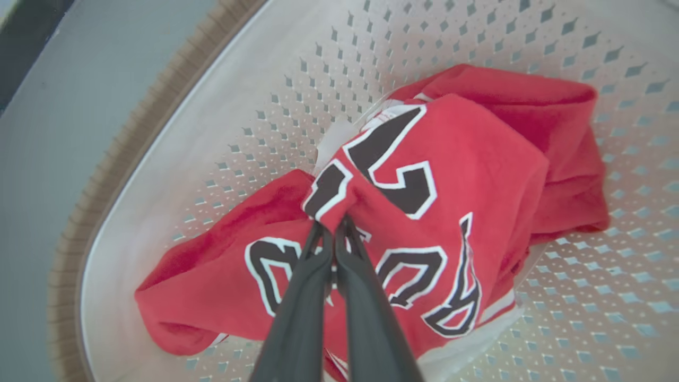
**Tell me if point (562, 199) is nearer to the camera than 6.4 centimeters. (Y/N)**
N

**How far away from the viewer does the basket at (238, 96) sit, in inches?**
About 6.1 inches

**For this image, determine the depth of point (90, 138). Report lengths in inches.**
About 12.7 inches

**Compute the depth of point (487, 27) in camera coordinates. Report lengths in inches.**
About 5.8 inches

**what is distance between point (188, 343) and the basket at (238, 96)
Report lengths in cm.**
About 15.7 centimeters

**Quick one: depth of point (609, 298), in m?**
About 0.122 meters

